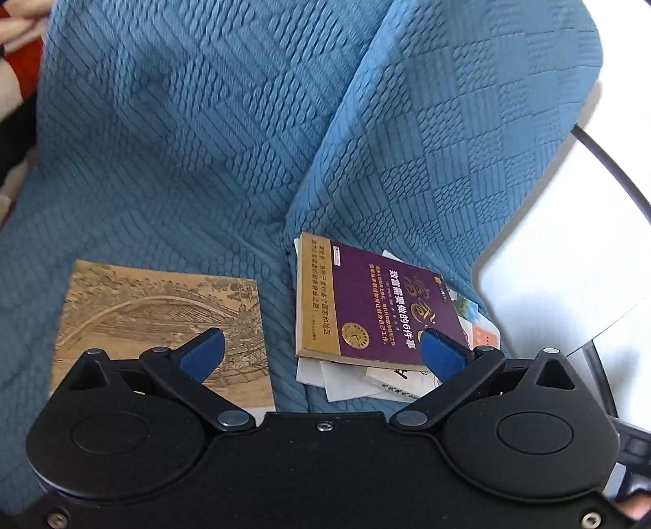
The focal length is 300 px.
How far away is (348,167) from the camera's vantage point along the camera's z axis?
0.349 meters

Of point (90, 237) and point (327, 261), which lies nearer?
point (90, 237)

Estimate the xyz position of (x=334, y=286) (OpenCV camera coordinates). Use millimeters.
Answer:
(13, 27, 331)

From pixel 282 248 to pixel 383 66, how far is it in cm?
24.3

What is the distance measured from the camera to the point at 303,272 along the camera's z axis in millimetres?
329

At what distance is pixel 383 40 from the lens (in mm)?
259

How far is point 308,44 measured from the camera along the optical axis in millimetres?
277

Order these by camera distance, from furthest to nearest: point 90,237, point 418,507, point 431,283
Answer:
point 431,283 → point 90,237 → point 418,507

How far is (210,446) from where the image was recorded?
0.051 meters

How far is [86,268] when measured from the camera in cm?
22.9

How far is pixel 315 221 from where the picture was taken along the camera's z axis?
374mm

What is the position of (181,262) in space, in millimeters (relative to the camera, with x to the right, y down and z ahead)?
(-145, 1, 289)

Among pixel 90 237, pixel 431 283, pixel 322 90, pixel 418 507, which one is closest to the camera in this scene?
pixel 418 507

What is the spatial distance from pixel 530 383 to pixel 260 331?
244 mm

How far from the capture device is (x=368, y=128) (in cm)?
32.3

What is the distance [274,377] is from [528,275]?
1.748ft

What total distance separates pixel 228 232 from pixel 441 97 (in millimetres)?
307

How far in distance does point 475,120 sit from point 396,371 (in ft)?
1.098

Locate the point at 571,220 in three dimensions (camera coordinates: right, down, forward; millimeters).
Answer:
(477, -79, 436)

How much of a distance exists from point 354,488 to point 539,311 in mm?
614

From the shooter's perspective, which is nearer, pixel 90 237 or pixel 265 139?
pixel 90 237

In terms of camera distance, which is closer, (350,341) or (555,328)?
(350,341)

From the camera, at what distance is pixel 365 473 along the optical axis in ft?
0.149
